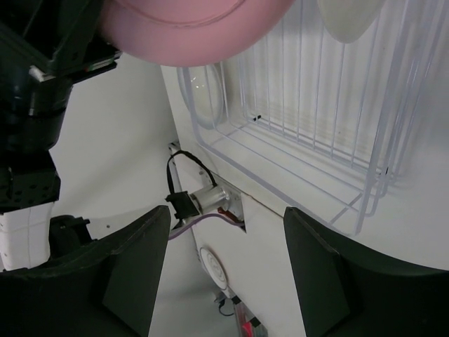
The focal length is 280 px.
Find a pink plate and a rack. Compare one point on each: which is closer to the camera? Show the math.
Pink plate: at (177, 33), depth ≈ 17.5 cm
Rack: at (321, 110), depth ≈ 37.2 cm
Compare the depths: 17.5 < 37.2
Answer: pink plate
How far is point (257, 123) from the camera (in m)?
0.50
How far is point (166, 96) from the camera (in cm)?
93.9
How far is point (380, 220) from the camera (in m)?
0.36
